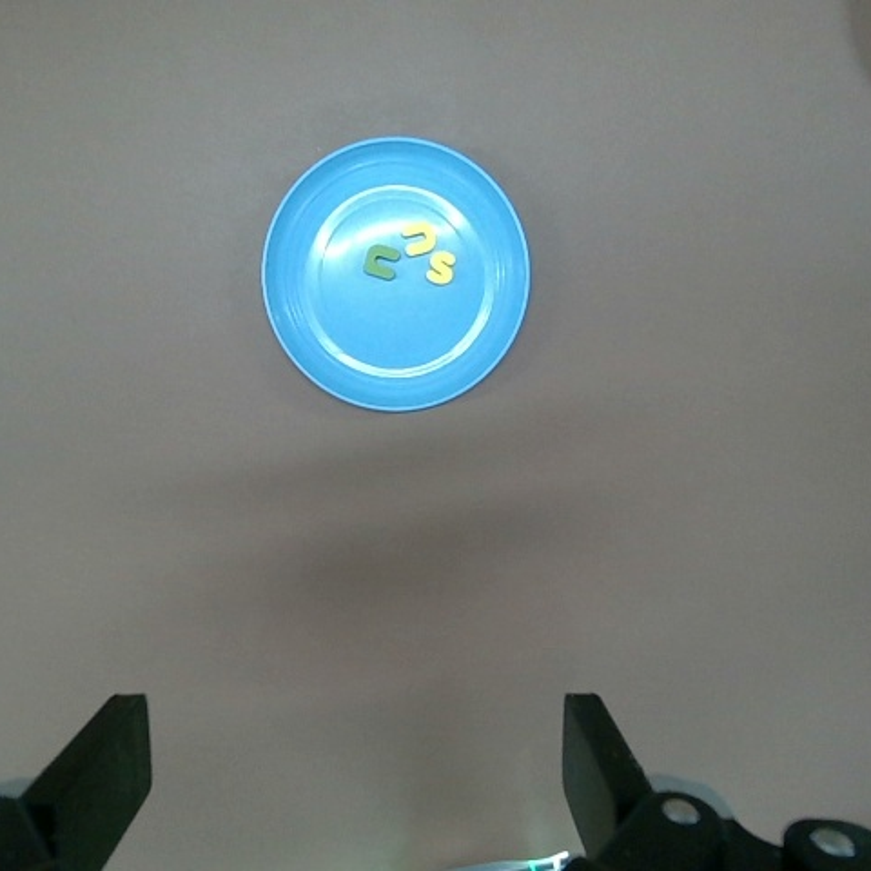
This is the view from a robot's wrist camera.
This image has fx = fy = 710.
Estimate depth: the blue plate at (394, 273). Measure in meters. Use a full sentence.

The blue plate at (394, 273) appears at a camera distance of 0.532 meters.

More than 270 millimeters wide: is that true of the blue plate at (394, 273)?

No

